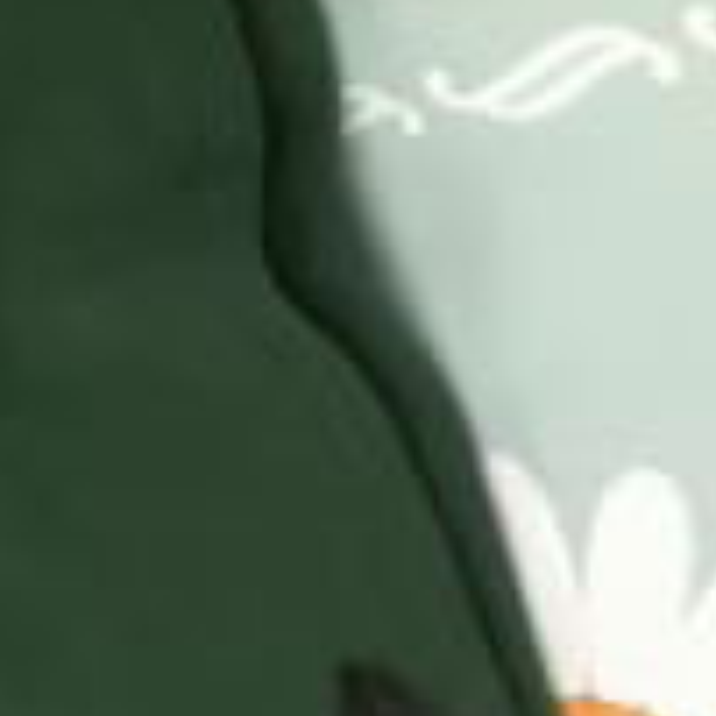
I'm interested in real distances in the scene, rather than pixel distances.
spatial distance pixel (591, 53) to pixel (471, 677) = 10.3 cm
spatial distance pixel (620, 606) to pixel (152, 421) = 8.0 cm
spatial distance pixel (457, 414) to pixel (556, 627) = 3.6 cm
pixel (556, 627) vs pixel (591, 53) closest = pixel (591, 53)
